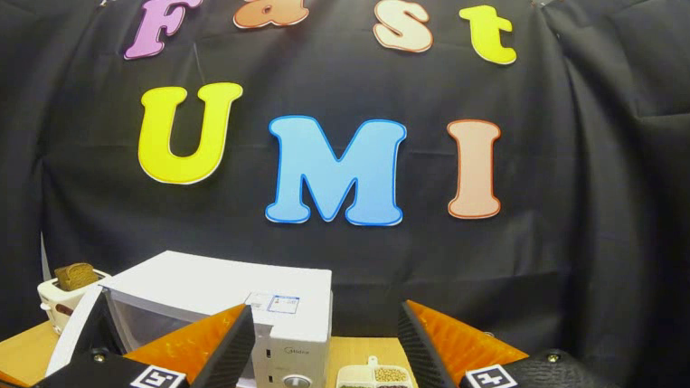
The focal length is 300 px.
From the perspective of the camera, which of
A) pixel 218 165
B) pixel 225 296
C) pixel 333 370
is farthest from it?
pixel 218 165

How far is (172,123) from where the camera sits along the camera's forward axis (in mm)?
664

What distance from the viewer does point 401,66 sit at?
709 mm

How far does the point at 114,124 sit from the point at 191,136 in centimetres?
29.7

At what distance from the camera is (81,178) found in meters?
0.623

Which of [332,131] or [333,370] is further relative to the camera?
[332,131]

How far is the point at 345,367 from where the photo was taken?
544 mm

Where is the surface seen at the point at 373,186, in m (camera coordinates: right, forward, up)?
(0.070, 0.714, 0.020)

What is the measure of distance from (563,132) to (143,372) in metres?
0.967

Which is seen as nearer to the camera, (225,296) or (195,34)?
(225,296)

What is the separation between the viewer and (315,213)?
2.335ft

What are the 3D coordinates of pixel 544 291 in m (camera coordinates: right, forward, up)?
(0.604, 0.665, -0.334)

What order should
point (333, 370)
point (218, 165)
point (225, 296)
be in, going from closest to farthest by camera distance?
point (225, 296) → point (333, 370) → point (218, 165)

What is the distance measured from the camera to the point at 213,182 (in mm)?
691

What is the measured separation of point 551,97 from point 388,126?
54.5cm

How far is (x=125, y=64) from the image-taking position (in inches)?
24.99

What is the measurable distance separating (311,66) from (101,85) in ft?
2.331

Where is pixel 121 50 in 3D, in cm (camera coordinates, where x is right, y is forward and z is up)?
(-74.0, 62.5, 54.5)

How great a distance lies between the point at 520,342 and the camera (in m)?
0.676

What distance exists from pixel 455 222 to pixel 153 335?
2.590 feet

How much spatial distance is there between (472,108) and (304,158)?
0.487 meters

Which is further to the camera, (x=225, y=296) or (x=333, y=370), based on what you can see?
(x=333, y=370)

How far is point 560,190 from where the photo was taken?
66.1cm
